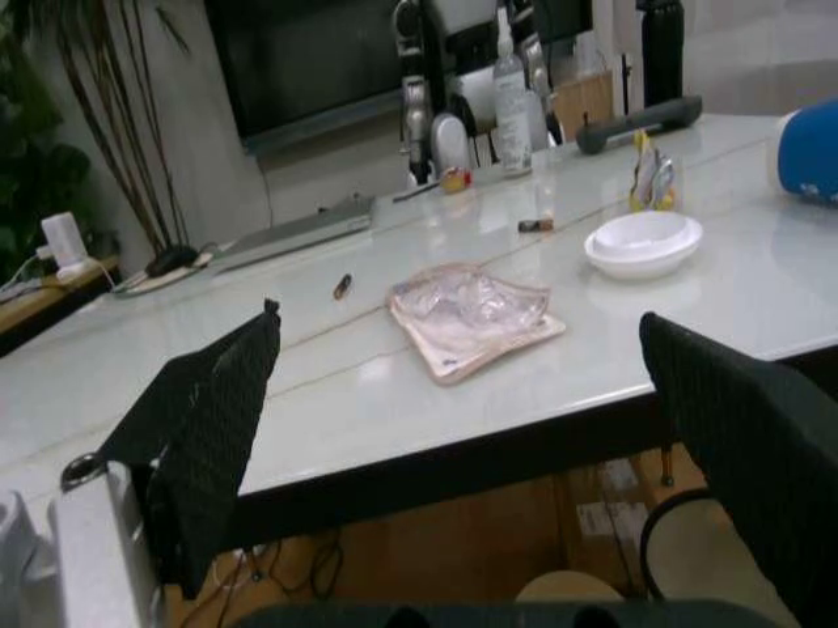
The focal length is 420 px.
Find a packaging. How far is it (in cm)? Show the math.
Position in the image: (474, 315)
Edge pixels: (411, 340), (524, 286)
Apparent span = sqrt((524 - 411)**2 + (340 - 286)**2) = 125 px
Physical span ~ 10.5 cm
Depth = focal length * physical span / apparent span = 420 * 10.5 / 125 = 35.3 cm
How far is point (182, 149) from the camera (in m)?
2.507
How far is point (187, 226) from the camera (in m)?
2.619
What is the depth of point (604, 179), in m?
0.615
